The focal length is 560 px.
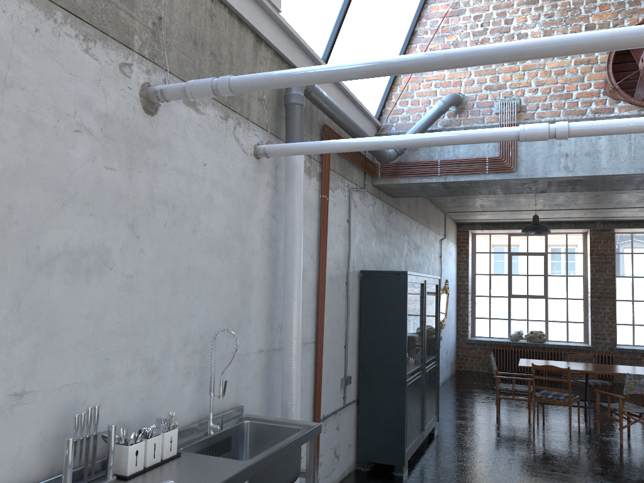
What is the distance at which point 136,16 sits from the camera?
2981 millimetres

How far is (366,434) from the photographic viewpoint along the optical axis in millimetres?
6427

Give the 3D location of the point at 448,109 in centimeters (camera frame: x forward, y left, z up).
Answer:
(679, -153, 160)

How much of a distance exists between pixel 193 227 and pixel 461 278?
1231cm

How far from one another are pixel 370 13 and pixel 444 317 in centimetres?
797

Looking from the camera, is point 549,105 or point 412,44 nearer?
point 549,105

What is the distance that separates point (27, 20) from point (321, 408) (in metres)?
4.27

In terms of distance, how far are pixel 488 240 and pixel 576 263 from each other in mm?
2303

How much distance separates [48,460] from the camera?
2429mm

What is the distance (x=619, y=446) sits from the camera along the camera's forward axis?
303 inches

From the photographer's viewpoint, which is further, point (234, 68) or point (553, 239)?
point (553, 239)

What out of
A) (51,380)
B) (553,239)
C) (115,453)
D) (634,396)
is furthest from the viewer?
(553,239)

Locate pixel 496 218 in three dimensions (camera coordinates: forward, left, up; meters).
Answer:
(13.78, -4.31, 0.57)

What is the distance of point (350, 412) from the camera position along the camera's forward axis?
6364 millimetres

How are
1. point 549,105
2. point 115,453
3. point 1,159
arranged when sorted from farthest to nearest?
point 549,105 > point 115,453 > point 1,159

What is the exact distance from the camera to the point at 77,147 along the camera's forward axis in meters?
2.59

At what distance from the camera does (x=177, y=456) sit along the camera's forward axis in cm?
298

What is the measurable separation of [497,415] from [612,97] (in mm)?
5486

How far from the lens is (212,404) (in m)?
3.48

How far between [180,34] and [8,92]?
1.34 meters

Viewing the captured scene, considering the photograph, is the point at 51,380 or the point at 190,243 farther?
the point at 190,243

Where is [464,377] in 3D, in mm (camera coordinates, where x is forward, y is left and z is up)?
(13594, -3472, -3303)

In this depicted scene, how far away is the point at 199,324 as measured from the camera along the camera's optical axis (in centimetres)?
352
